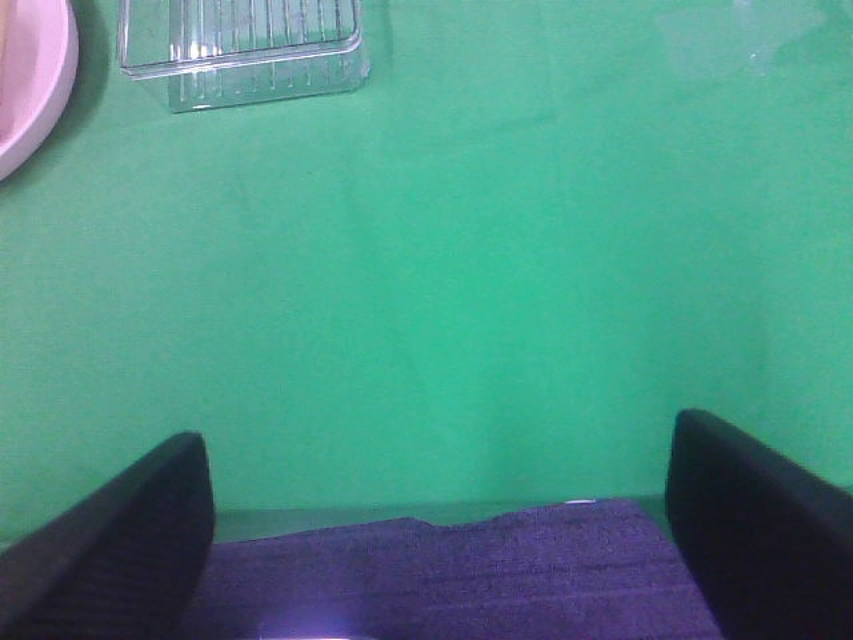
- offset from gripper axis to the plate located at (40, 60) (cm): left by 22.9 / up by 6.0
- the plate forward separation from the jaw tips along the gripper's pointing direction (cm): 33.9
